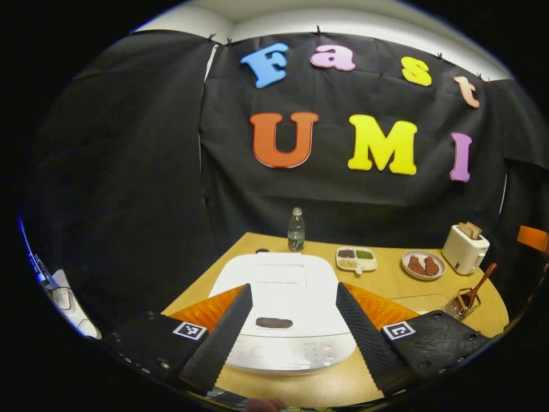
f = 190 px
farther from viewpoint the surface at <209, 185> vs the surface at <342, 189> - the surface at <209, 185>
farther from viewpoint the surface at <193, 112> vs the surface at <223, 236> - the surface at <223, 236>
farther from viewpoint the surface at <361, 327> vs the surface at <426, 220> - the surface at <426, 220>
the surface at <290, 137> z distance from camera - 30 inches
